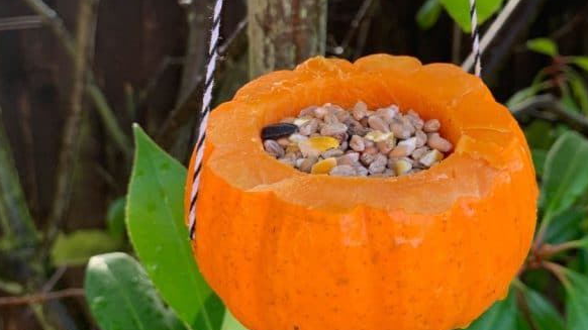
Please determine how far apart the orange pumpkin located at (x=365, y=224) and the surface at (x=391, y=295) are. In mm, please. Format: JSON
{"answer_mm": 26}
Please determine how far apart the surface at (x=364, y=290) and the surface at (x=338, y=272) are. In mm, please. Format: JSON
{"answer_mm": 10}
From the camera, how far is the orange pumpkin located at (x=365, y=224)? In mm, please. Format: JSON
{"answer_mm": 305}
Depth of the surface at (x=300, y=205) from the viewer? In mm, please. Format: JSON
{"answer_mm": 306}
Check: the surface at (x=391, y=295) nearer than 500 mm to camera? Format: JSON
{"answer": true}
